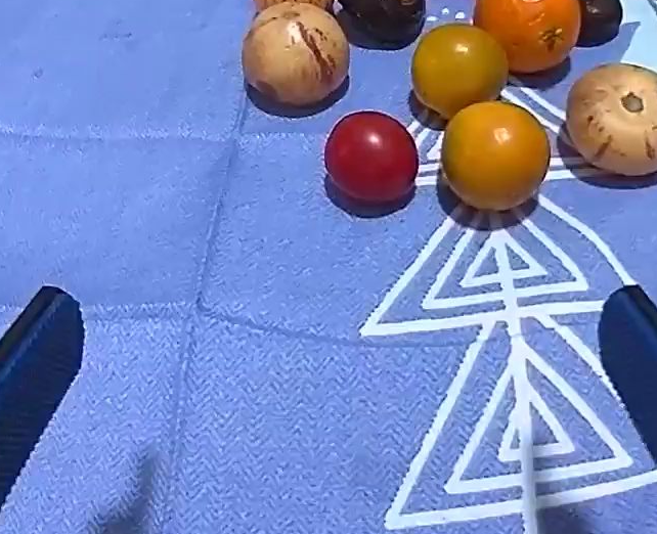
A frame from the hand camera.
Out of point (132, 280) and the blue printed tablecloth located at (43, 162), the one further from the camera is the blue printed tablecloth located at (43, 162).
From the viewpoint of this photo, point (112, 185) is 9 in away.
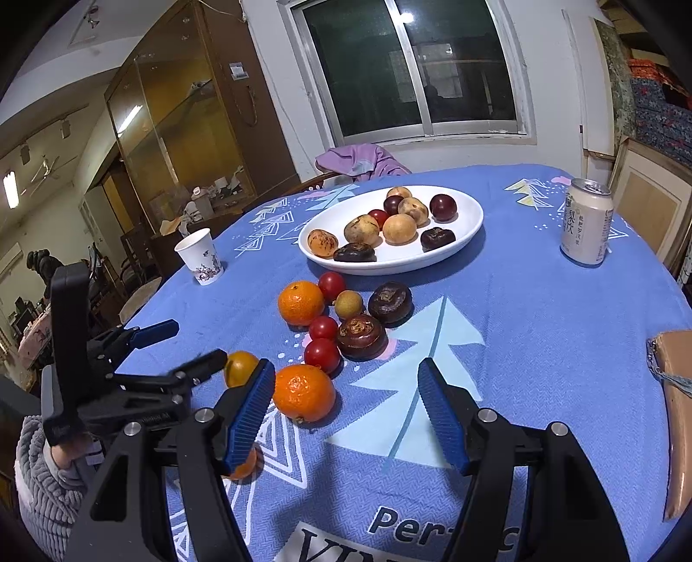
Out of the round bench located at (540, 311) and the purple cloth located at (359, 162), the one further from the camera is the purple cloth.
From the viewpoint of this photo, point (247, 90) is 40 in away.
